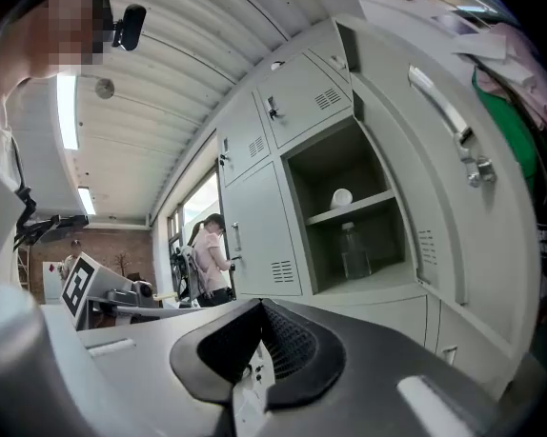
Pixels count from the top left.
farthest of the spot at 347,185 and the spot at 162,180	the spot at 162,180
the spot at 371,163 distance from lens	0.51 m
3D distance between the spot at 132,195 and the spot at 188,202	1.35 m
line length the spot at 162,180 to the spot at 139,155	0.77 m
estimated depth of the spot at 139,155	1.58 m
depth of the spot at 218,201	1.94 m
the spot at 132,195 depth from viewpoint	2.31 m
